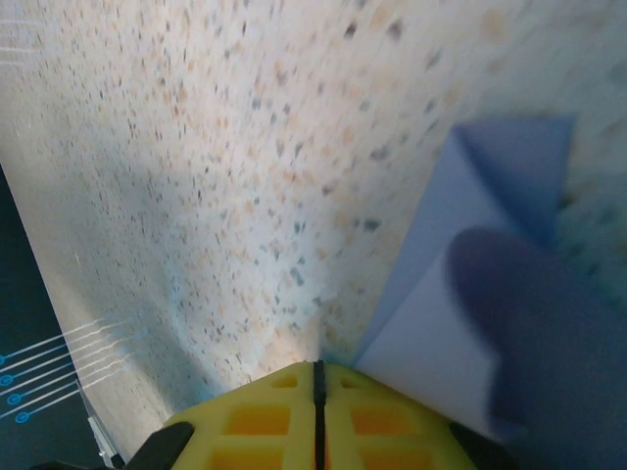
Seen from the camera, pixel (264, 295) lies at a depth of 0.105 m.
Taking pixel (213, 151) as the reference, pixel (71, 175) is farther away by 0.131 m.
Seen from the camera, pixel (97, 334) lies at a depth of 0.344 m.
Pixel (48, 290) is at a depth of 0.566 m.
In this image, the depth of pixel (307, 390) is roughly 0.074 m.
